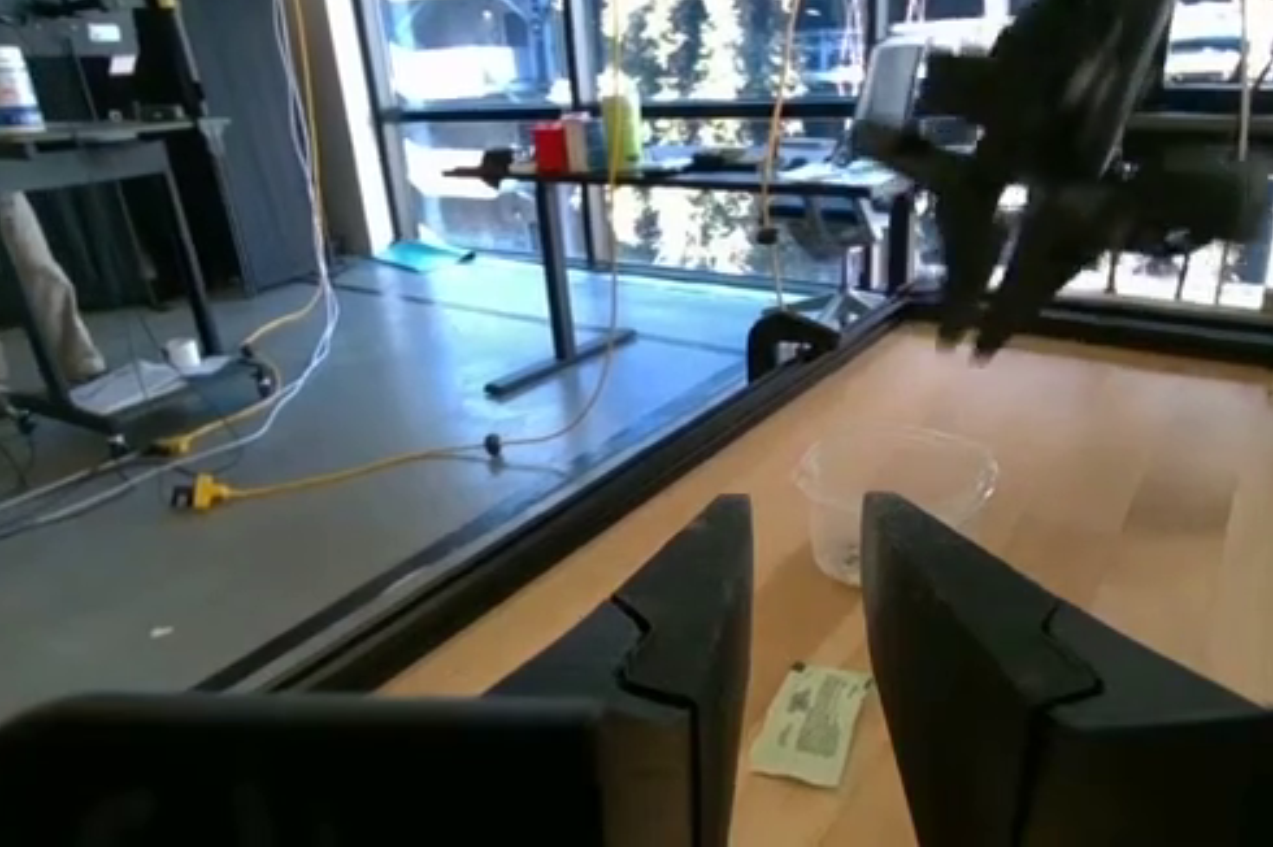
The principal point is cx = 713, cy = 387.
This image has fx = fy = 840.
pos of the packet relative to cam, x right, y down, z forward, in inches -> [1.5, 5.1, 12.7]
